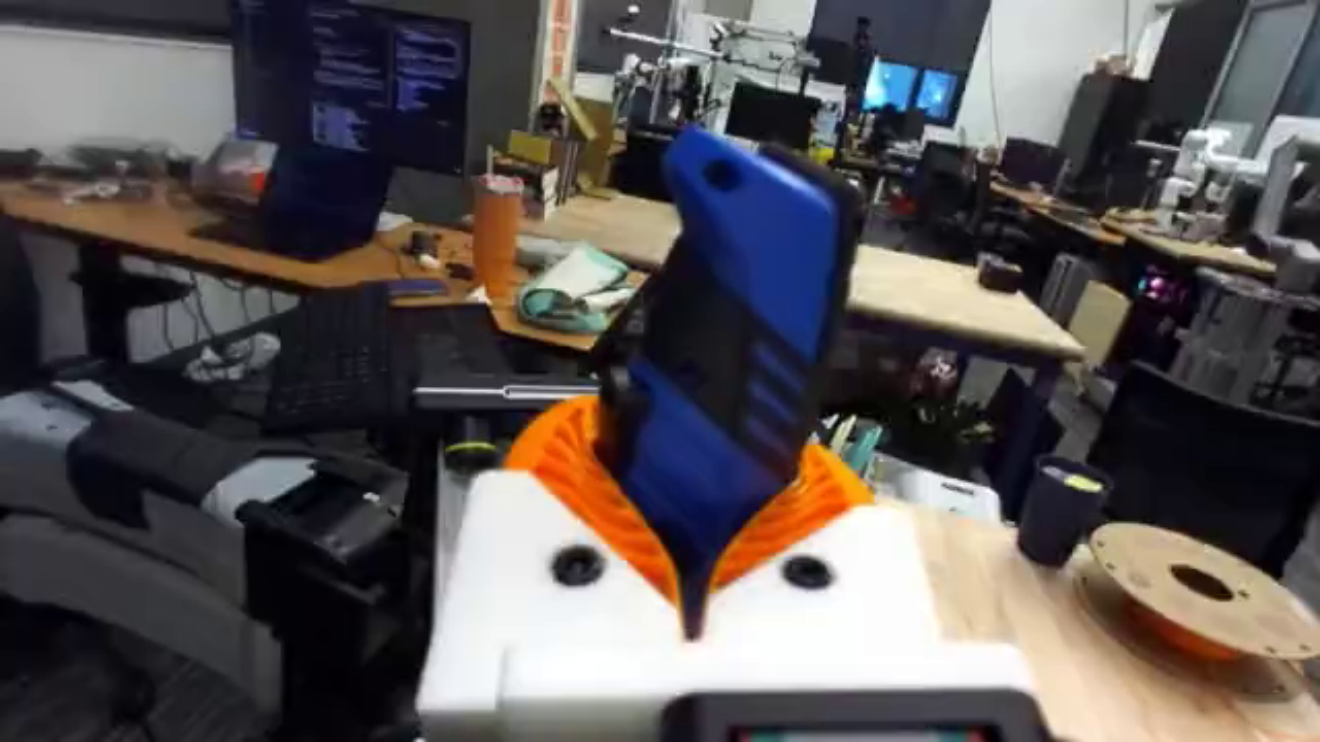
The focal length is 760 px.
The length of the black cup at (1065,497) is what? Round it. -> 11 centimeters
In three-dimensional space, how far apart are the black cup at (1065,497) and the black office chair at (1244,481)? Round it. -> 111 centimeters
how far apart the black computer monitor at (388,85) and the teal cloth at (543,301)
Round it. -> 77 centimeters
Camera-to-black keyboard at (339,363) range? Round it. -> 92 centimeters
